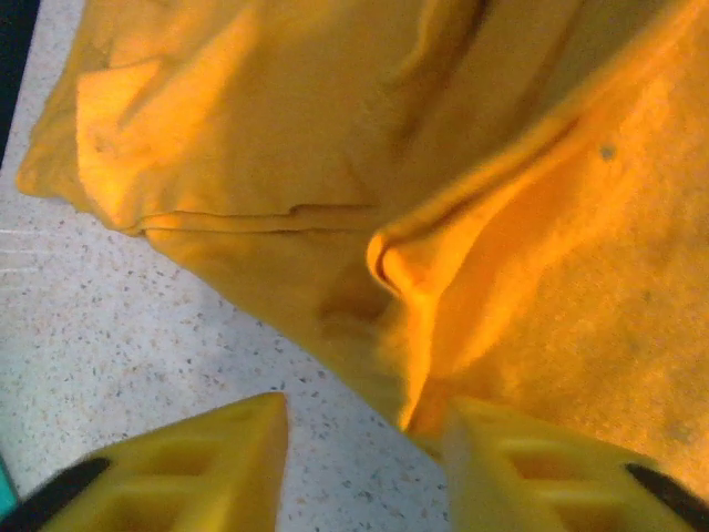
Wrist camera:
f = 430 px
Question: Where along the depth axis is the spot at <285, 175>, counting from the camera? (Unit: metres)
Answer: About 0.146 m.

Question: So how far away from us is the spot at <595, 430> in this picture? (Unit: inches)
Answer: It's roughly 3.6 in from the lens.

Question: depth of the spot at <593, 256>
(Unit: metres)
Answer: Somewhere near 0.096 m.

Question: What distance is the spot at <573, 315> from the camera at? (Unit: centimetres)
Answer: The depth is 9.8 cm.

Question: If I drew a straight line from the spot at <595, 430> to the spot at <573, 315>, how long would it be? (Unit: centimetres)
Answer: Somewhere around 2.5 cm.

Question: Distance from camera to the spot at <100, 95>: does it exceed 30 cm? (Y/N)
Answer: N

